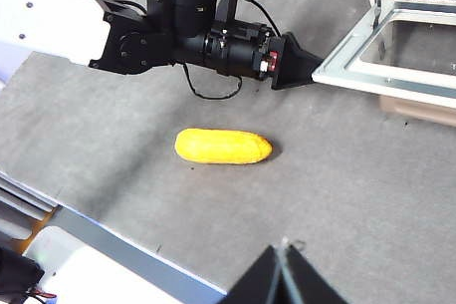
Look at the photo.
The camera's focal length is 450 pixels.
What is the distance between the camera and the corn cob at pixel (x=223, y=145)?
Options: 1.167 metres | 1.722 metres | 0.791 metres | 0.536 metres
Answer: 0.536 metres
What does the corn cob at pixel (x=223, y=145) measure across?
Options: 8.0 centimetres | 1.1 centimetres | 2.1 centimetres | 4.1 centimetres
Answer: 4.1 centimetres
